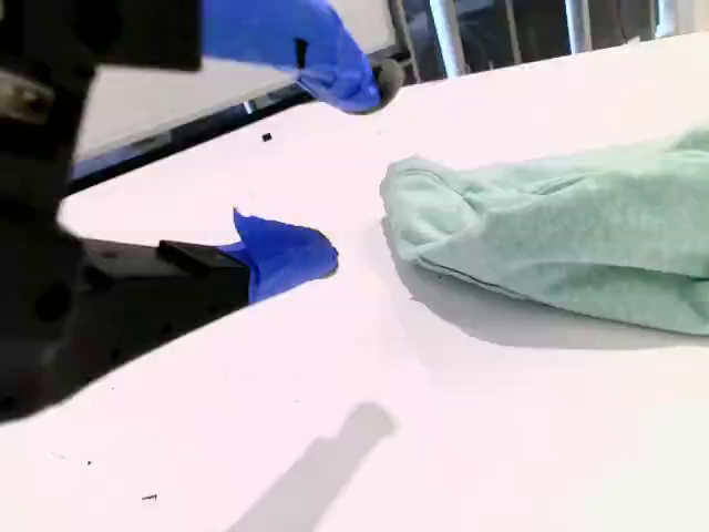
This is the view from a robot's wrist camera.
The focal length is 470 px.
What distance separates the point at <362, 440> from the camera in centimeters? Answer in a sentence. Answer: From where the picture was taken, the point at <362, 440> is about 12.9 cm away.
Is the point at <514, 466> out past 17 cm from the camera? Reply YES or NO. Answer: NO
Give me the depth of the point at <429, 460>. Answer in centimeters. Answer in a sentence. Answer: Measured from the camera, the point at <429, 460> is 11.7 cm away.
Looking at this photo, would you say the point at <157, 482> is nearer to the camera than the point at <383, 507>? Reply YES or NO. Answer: NO
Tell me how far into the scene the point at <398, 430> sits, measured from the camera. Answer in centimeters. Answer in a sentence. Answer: The camera is separated from the point at <398, 430> by 12.9 cm.
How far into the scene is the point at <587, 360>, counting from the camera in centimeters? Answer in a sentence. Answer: From where the picture was taken, the point at <587, 360> is about 13.1 cm away.
